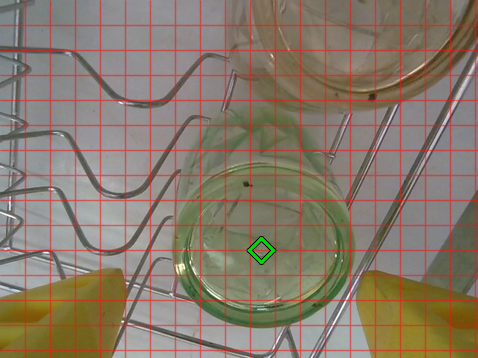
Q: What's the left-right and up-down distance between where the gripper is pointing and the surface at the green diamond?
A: Right: 0.2 in; up: 0.5 in
